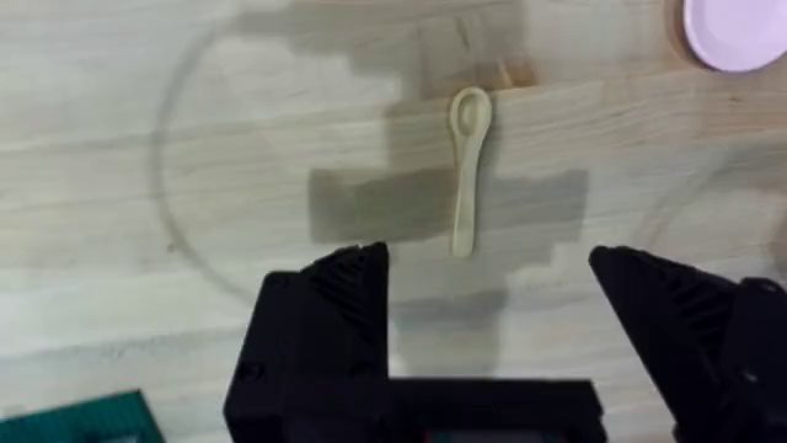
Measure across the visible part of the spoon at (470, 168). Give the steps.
True size ≈ 11.2 cm
Edge pixels: (470, 86), (470, 255)
Size in pixels = 255 - 86 = 169 px
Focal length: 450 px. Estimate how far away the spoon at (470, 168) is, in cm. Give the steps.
Depth = focal length · true size / size in pixels = 450 · 11.2 / 169 = 29.8 cm
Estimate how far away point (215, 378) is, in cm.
33.5
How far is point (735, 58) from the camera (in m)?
0.27
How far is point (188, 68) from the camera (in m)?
0.27
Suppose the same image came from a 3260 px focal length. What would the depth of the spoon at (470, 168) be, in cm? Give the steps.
Depth = focal length · true size / size in pixels = 3260 · 11.2 / 169 = 216.0 cm
